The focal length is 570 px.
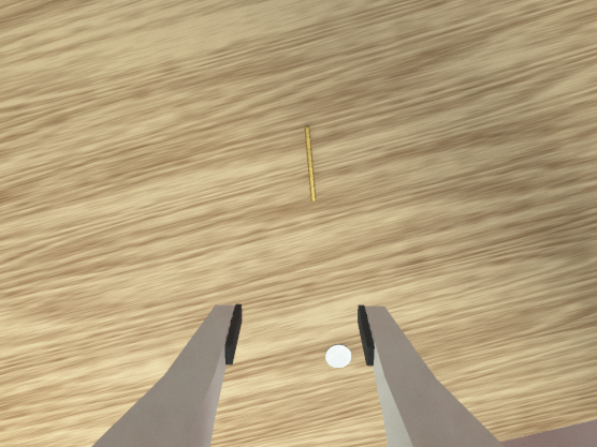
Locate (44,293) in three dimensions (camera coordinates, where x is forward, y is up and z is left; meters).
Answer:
(0.461, -0.057, 0.207)

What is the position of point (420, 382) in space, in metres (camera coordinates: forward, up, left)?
(0.112, -0.032, -0.024)

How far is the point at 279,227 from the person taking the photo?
1.474 ft

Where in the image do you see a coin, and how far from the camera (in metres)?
(338, 356), 0.481 metres

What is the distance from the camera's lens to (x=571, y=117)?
16.87 inches

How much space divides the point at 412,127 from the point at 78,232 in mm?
272

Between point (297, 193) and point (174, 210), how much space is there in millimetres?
98

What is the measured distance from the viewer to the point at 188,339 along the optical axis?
0.476 m

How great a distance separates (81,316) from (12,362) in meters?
0.076

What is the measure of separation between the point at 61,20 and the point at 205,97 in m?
0.112

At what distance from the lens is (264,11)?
1.323ft

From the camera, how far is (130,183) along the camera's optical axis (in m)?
0.437

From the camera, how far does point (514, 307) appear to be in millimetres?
473

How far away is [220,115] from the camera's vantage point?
0.423 meters

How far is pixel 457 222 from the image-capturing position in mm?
451
